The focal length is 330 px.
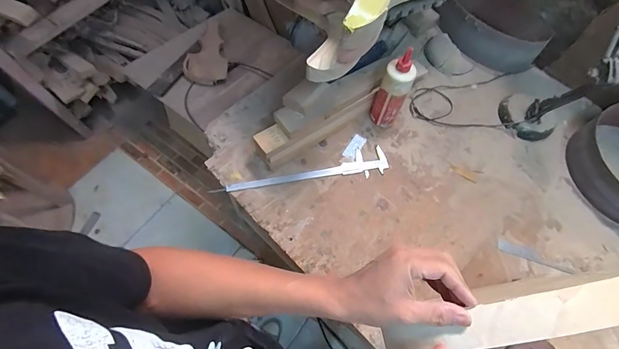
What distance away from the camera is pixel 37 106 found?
1540 millimetres

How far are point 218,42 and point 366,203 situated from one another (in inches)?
41.05

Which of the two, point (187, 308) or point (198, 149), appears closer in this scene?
point (187, 308)

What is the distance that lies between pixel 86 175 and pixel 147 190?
0.280m

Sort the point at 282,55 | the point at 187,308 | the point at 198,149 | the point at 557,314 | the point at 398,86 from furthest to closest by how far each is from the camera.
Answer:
the point at 198,149 > the point at 282,55 > the point at 398,86 > the point at 187,308 > the point at 557,314

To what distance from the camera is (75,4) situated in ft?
4.068

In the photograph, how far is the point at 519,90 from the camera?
911 mm

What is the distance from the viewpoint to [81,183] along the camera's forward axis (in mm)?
1499

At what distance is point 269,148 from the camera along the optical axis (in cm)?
74.0

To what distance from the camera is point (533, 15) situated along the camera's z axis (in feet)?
3.211

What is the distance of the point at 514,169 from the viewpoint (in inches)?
32.51

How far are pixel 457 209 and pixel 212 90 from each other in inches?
39.85

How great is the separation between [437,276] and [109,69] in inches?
60.79

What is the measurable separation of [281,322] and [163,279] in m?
1.058

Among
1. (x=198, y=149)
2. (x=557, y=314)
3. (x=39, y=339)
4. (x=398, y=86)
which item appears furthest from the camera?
(x=198, y=149)

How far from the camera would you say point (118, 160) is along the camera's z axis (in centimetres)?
156.0

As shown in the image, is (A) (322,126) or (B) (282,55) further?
(B) (282,55)

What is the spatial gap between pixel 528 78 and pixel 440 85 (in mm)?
262

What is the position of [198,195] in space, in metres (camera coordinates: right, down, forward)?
(-0.498, 0.092, 1.512)

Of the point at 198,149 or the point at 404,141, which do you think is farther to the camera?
the point at 198,149

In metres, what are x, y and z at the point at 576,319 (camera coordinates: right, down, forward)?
(0.247, 0.134, 0.306)

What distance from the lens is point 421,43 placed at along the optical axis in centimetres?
102.1

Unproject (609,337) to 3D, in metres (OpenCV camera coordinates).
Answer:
(0.606, 0.329, 0.666)
